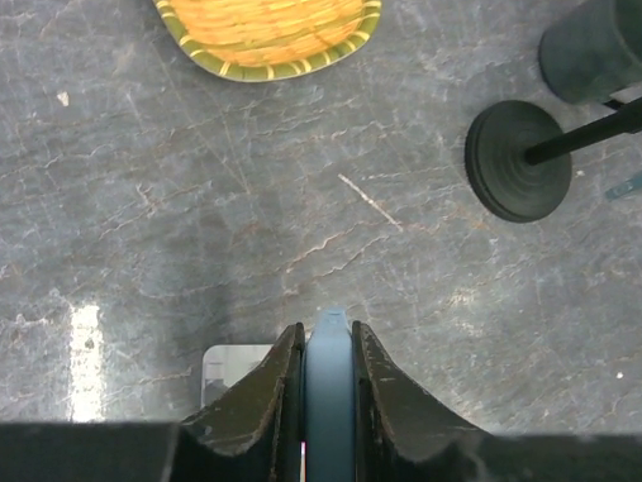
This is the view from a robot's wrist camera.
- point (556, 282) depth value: 18.0 inches
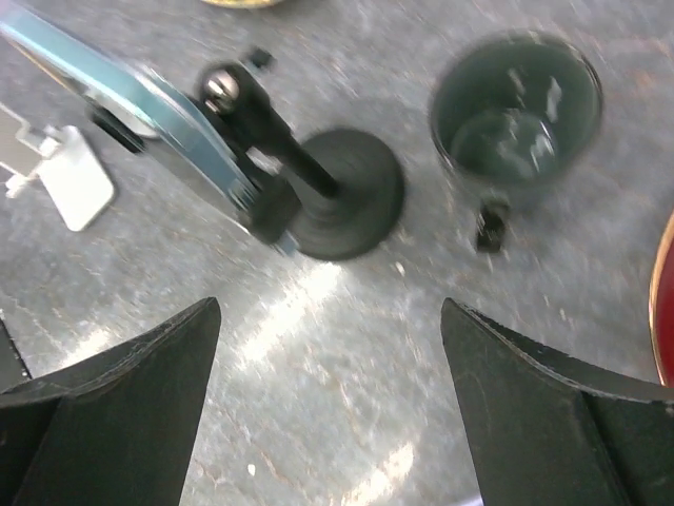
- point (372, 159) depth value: 12.6 inches
